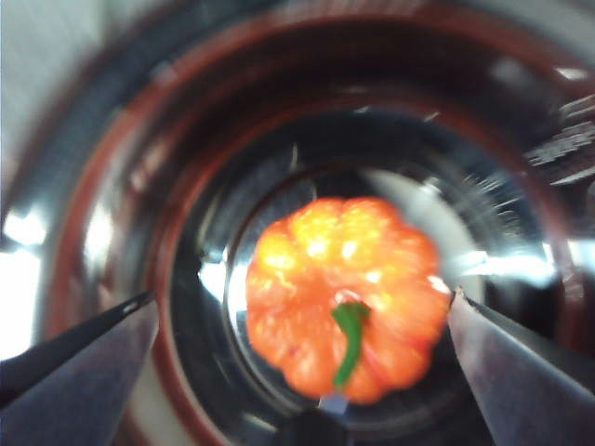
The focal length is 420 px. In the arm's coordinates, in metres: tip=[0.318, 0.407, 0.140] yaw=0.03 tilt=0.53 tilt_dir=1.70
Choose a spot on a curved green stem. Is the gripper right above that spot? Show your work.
Curved green stem: pixel (350, 321)
Where the gripper would land: (306, 301)
Offset right in the picture ≈ 0.015 m
Offset up in the picture ≈ -0.006 m
Picture right, in the arm's axes = (cos(yaw), sin(yaw)) = (cos(0.03), sin(0.03)) = (1.000, 0.030)
Picture up, in the arm's axes = (-sin(yaw), cos(yaw)) = (-0.030, 1.000)
Move = offset right * picture right + offset up * picture up = 0.015 * (1.000, 0.030) + (-0.006) * (-0.030, 1.000) = (0.015, -0.006) m
Goal = tip + move = (0.318, 0.407) + (0.015, -0.006) = (0.333, 0.401) m
Distance to move = sqrt(0.015^2 + (-0.006)^2) = 0.016 m
Lined up (within 0.02 m)? 0.016 < 0.02, so yes
